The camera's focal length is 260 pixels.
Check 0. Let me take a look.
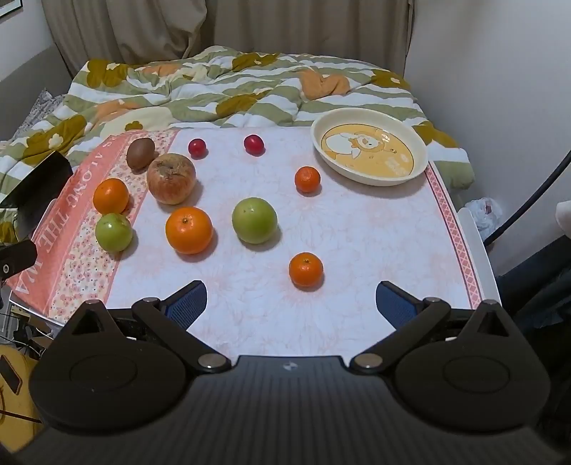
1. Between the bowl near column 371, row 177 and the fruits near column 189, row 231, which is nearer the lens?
The fruits
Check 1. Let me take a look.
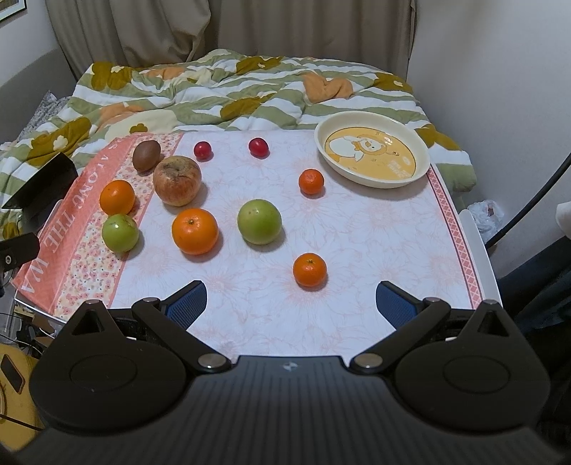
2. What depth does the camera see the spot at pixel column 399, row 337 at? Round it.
Approximately 7 cm
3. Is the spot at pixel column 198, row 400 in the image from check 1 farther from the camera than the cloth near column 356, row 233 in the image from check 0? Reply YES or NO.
NO
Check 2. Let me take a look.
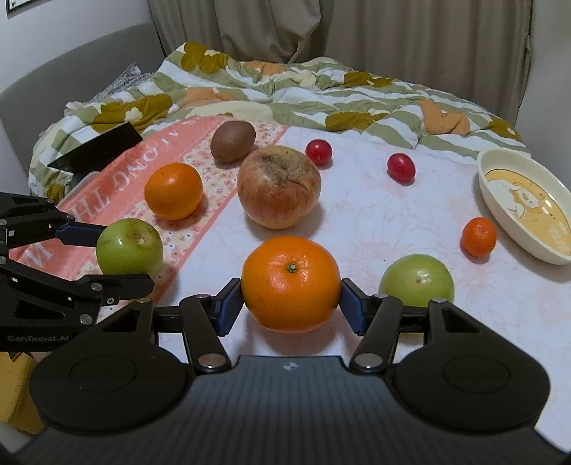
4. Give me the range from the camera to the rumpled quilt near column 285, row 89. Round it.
Approximately 89 cm
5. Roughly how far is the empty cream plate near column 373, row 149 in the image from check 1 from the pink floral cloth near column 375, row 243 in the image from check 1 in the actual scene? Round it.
Approximately 20 cm
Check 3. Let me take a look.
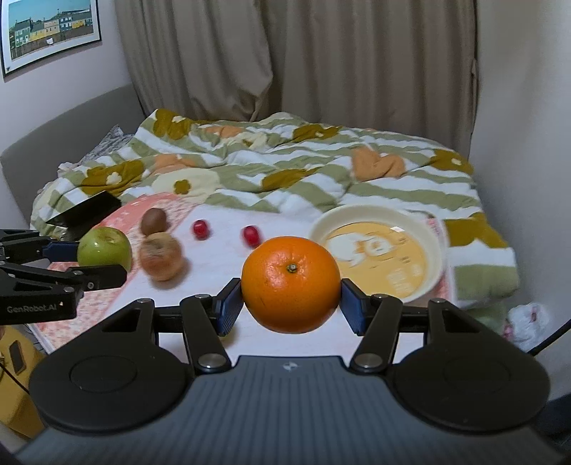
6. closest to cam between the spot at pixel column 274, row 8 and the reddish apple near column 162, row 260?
The reddish apple near column 162, row 260
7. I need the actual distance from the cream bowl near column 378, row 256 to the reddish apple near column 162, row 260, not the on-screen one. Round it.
Approximately 31 cm
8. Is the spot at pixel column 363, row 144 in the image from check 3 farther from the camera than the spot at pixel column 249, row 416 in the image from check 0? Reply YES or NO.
YES
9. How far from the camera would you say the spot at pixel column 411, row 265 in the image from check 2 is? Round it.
Approximately 15 cm
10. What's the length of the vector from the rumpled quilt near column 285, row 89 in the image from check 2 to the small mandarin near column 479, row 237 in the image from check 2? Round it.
Approximately 87 cm
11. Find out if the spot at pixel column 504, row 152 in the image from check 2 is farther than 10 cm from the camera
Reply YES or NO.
YES
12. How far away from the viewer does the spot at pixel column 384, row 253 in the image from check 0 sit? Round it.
Approximately 32 cm
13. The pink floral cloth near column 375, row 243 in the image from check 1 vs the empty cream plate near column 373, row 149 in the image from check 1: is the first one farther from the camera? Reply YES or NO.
NO
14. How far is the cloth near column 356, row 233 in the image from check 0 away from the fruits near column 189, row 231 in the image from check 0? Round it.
Approximately 21 cm
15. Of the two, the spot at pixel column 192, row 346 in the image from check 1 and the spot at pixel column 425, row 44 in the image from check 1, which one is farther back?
The spot at pixel column 425, row 44 in the image from check 1
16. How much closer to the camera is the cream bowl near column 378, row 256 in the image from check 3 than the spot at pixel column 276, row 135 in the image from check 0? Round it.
9 cm
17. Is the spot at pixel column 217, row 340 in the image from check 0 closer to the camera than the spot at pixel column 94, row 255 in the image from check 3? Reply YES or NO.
NO
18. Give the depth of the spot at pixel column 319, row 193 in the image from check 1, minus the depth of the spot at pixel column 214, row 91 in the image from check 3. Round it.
-102 cm
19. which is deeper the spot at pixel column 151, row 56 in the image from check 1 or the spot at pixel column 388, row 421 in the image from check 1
The spot at pixel column 151, row 56 in the image from check 1
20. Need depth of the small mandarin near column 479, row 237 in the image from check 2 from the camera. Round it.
Approximately 19 cm
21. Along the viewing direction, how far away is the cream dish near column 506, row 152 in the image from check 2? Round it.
Approximately 28 cm
